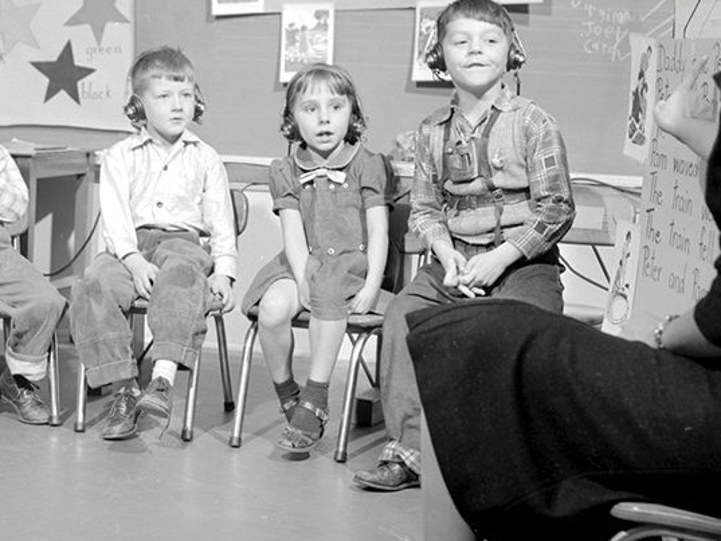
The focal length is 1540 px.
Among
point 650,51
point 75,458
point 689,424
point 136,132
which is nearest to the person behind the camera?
point 689,424

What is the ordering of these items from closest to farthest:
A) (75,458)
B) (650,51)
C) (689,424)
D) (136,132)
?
(689,424), (650,51), (75,458), (136,132)

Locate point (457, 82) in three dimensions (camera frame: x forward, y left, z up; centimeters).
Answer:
(414, -25, 50)

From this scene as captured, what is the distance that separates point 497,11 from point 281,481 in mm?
1358

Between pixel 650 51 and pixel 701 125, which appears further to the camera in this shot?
pixel 650 51

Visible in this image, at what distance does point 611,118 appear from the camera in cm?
519

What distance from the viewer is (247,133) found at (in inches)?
215

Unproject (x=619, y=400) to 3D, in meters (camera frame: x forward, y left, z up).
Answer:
(2.14, -0.35, -0.18)

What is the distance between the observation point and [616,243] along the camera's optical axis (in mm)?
4036

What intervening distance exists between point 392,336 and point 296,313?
393 mm

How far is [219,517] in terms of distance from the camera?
3485mm

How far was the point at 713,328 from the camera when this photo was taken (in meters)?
2.11

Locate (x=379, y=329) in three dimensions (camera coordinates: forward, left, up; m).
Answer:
(4.22, -0.05, -0.16)

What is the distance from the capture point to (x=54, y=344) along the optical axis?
4.33m

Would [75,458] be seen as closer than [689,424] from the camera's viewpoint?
No

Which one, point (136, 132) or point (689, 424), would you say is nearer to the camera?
point (689, 424)

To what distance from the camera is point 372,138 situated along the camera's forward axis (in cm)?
537

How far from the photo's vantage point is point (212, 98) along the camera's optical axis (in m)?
5.48

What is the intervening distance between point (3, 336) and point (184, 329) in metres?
1.52

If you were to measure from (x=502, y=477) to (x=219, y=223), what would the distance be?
2506 millimetres

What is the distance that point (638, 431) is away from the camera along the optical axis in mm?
2126

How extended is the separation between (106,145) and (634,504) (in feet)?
12.3

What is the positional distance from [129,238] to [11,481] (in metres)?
0.98
